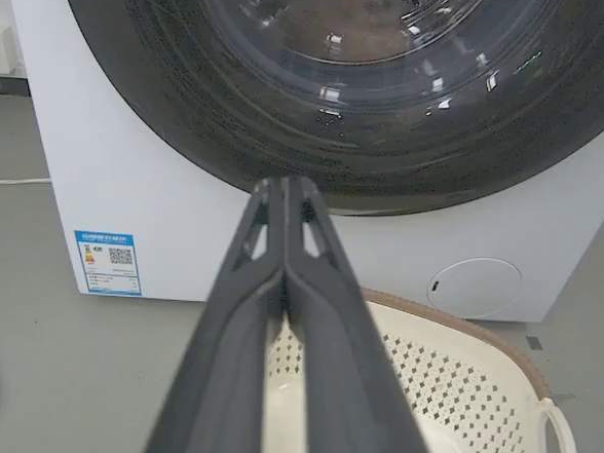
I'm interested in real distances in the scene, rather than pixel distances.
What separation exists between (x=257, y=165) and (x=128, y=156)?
0.470ft

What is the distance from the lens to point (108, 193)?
545 millimetres

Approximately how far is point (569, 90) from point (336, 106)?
0.20 metres

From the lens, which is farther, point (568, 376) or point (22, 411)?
point (568, 376)

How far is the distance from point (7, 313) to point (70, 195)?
233mm

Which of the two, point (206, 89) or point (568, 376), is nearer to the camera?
point (206, 89)

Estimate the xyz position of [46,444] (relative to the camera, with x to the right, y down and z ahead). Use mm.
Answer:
(-272, 231, 554)

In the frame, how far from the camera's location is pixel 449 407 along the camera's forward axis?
1.907ft

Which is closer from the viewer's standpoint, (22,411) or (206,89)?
(206,89)

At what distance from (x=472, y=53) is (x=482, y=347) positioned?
288 mm

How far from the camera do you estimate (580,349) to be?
0.71m

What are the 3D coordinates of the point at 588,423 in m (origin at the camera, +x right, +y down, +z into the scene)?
(0.340, 0.235, 0.631)

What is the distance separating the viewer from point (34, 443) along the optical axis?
21.83 inches

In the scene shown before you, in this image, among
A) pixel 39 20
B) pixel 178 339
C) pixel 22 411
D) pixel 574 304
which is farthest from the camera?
pixel 574 304

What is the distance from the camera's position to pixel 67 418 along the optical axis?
57.6cm

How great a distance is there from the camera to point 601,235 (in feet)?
2.90

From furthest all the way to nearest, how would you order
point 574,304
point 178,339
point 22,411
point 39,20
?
1. point 574,304
2. point 178,339
3. point 22,411
4. point 39,20

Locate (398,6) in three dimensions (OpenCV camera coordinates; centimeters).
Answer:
(8.8, -20.2, 44.3)

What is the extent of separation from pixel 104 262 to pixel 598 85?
55.5 centimetres

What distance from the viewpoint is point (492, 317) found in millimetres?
688

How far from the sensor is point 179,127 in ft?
1.48

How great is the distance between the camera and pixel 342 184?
1.564 ft

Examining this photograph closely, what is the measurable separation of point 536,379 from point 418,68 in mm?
306
